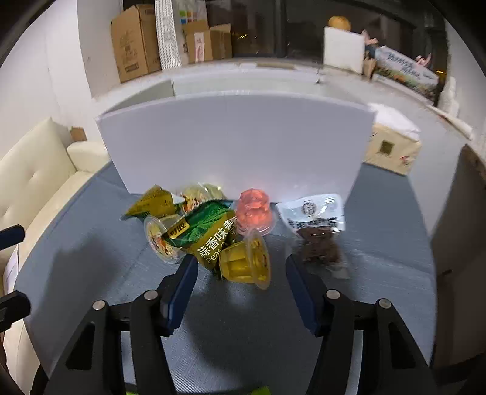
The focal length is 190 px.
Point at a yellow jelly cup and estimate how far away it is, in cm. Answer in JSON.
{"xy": [248, 261], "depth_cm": 12.3}
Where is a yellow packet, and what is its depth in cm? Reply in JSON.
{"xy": [155, 202], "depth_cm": 16.1}
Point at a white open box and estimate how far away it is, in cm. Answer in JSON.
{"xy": [237, 142], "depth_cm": 15.4}
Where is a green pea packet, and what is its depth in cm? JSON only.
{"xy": [207, 234], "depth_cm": 13.5}
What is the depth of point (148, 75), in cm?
50.8
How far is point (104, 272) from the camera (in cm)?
15.2
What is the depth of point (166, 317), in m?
0.064
